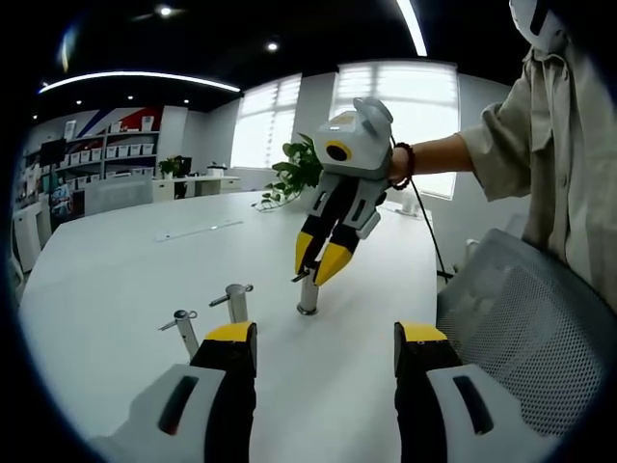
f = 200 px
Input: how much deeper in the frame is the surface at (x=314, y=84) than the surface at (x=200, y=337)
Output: 237.1 cm.
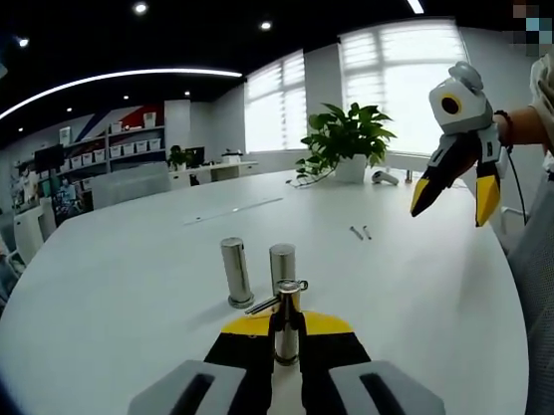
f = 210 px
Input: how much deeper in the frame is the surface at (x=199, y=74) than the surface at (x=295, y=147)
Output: 67.3 cm.
